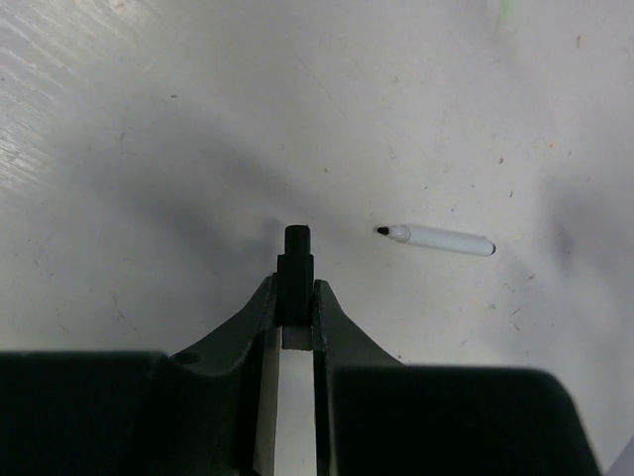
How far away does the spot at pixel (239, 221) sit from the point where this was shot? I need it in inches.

6.0 inches.

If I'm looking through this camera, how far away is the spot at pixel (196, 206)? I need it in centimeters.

14.2 centimeters.

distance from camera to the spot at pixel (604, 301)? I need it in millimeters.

348 millimeters.

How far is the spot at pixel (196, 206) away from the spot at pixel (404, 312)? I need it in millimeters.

133 millimeters.

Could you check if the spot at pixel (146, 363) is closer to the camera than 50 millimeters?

Yes.

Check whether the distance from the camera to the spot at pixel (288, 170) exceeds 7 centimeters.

Yes.

